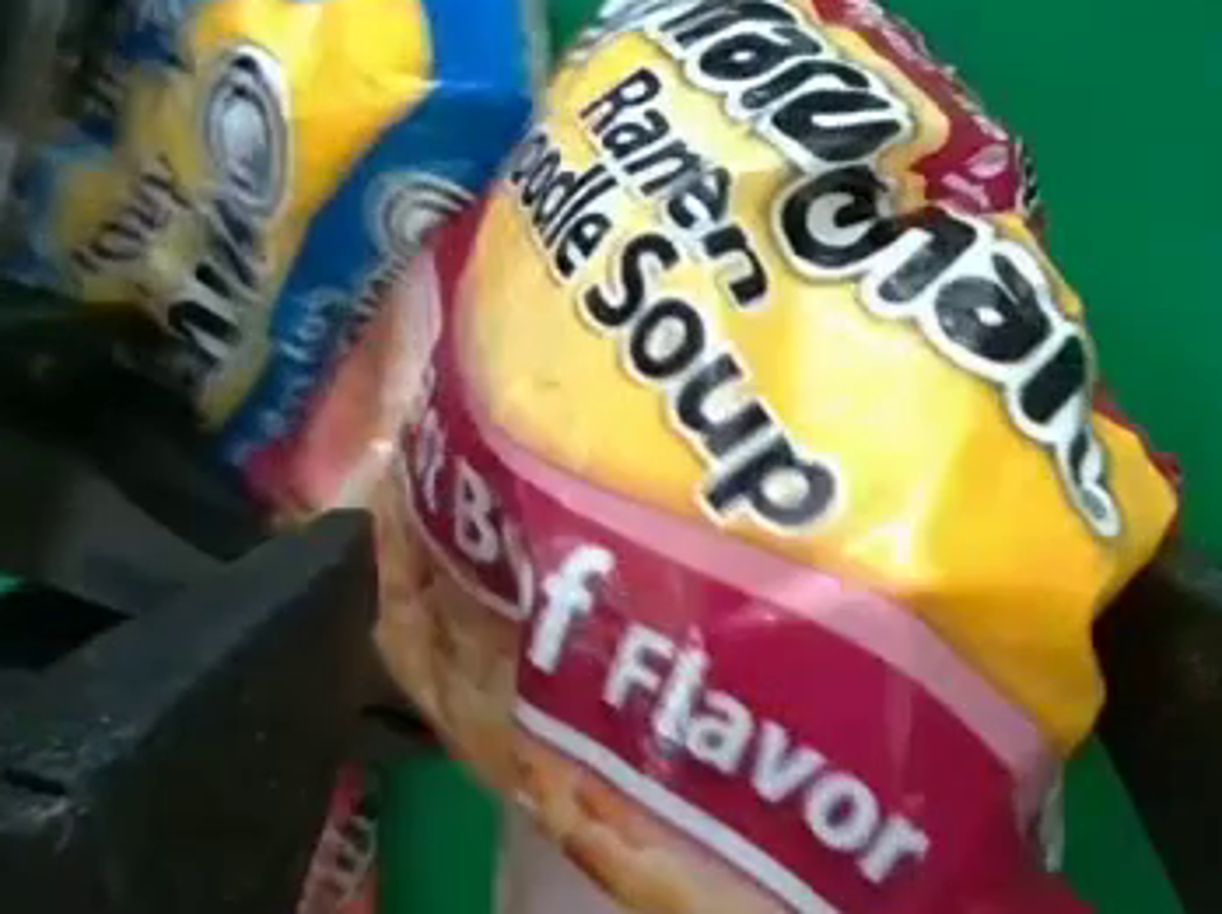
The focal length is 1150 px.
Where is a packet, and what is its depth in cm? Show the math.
Location: (751, 474)
Endpoints: (585, 871), (1035, 207)
Size in pixels = √((1035 - 585)² + (871 - 207)²) = 802 px
True size ≈ 6.6 cm
Distance = focal length · true size / size in pixels = 1150 · 6.6 / 802 = 9.5 cm
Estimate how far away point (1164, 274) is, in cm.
13.2
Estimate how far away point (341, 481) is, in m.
0.139
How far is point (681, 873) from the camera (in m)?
0.087
